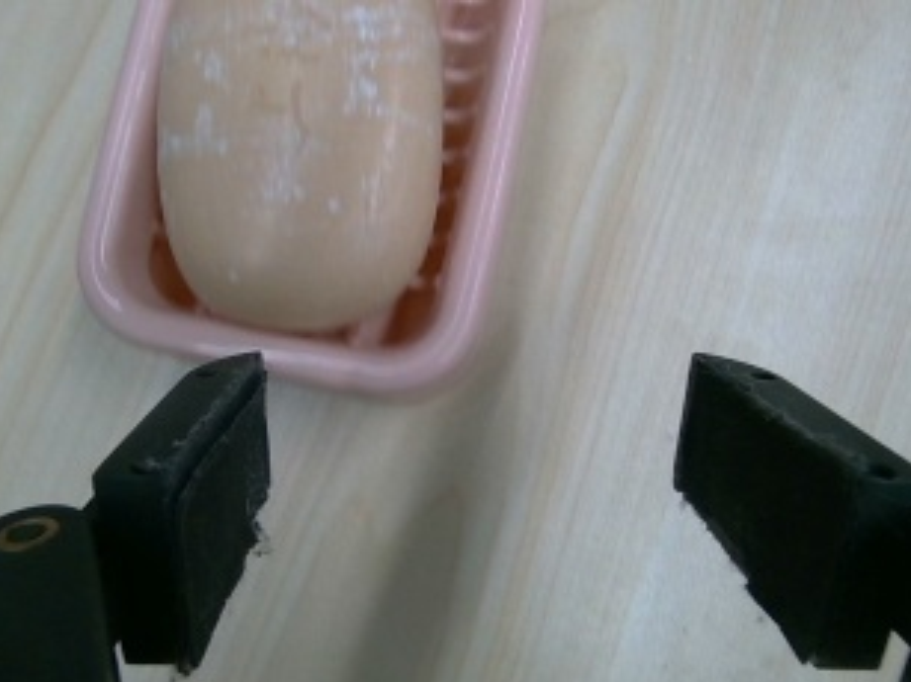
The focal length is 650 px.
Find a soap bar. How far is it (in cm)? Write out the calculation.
Position in the image: (298, 96)
Endpoints: (158, 166), (440, 166)
Apparent size = 440 − 158 = 282 px
Real size ≈ 5.5 cm
Distance from the camera = focal length × real size / apparent size = 650 × 5.5 / 282 = 12.7 cm
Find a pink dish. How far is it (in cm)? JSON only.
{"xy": [399, 354], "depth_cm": 12.6}
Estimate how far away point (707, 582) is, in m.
0.15
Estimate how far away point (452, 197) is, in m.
0.14
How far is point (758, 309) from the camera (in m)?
0.16
